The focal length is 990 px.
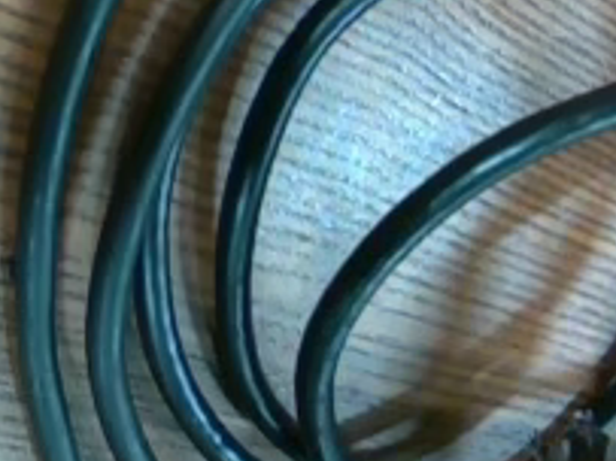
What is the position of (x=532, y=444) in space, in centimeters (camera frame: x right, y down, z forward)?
(4.3, 4.2, 21.5)

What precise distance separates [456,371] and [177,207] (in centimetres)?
7.3

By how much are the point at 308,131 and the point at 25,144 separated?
0.04 m

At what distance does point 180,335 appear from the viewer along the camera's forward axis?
0.15 meters

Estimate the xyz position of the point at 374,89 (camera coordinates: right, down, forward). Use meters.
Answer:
(0.010, -0.021, 0.153)

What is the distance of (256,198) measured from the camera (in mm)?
142

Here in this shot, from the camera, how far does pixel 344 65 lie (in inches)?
5.82

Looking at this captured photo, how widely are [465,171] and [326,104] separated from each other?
22 millimetres

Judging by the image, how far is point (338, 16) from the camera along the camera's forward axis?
13.7 cm

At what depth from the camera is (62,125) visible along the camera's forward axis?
0.12m

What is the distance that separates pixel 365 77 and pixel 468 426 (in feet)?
0.26

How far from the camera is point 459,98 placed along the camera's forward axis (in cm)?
16.4

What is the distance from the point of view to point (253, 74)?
0.14 metres

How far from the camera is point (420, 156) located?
164 millimetres

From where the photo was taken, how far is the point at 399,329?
17.9cm

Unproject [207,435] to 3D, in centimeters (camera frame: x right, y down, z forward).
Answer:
(-1.6, 3.1, 15.5)

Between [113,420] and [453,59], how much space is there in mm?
76
